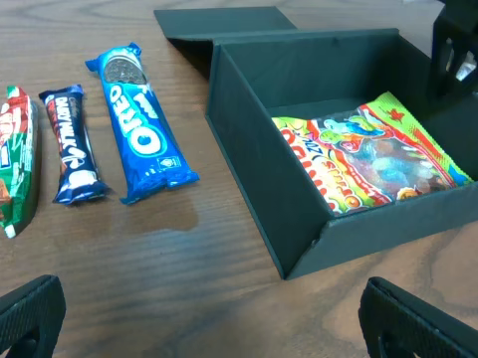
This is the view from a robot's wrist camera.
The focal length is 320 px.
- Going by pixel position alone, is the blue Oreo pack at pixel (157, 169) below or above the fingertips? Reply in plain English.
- The blue Oreo pack at pixel (157, 169) appears above the fingertips in the shot.
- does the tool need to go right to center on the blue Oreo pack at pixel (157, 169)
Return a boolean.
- False
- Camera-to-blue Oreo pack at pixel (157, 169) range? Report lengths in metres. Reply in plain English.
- Looks like 0.237 metres.
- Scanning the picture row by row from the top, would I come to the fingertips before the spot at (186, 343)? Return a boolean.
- True.
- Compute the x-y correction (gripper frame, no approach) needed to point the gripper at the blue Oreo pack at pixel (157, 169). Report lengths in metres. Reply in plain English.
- It's 0.037 metres to the left and 0.025 metres down.
